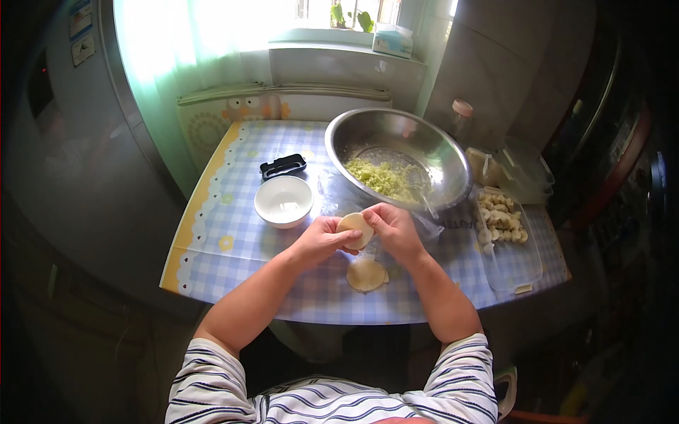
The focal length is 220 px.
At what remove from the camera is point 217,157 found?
53.5 centimetres

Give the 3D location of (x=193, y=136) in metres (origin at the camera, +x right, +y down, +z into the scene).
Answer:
(-0.551, -0.268, 0.686)

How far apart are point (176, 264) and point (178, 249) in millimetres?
37

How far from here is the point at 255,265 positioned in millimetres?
380

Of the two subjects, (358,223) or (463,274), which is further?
(463,274)

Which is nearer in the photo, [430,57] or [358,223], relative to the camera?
[358,223]

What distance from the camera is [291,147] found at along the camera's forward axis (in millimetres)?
582

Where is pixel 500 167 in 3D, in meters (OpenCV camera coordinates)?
(0.507, -0.116, 0.515)

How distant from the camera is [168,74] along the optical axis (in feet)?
1.68

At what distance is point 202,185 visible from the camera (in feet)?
1.55

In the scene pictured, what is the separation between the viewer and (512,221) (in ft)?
1.47

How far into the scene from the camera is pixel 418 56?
0.62 metres

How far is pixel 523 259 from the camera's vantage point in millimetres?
412

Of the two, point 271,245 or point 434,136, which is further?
point 434,136

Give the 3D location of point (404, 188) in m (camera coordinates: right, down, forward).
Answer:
(0.159, -0.037, 0.475)

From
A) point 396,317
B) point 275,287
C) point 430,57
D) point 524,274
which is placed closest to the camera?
point 275,287

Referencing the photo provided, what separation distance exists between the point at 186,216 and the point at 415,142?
1.957 ft

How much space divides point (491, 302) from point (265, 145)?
0.70m

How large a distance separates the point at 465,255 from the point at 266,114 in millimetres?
715

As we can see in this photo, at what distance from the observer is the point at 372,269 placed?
379 millimetres

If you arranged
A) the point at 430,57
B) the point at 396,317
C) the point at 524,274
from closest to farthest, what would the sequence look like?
the point at 396,317
the point at 524,274
the point at 430,57

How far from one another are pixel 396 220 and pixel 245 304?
0.26m

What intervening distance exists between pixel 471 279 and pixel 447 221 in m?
0.15
